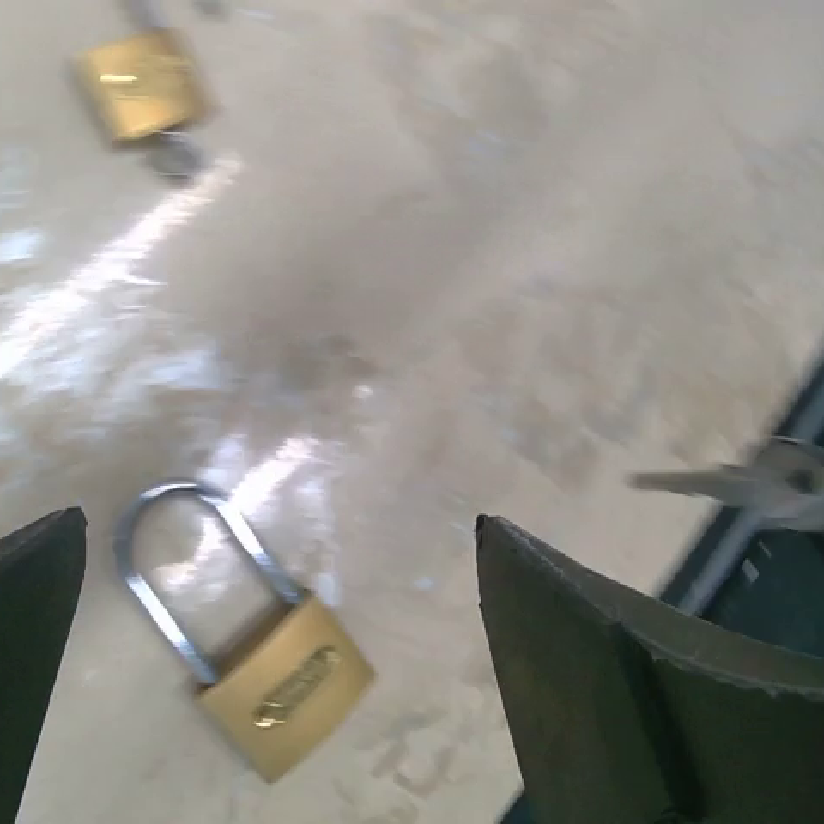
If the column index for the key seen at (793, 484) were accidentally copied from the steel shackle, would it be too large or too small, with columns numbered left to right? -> too small
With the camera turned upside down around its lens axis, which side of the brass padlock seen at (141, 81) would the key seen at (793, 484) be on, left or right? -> left
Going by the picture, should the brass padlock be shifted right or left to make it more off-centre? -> left
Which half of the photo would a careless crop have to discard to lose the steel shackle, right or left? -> left
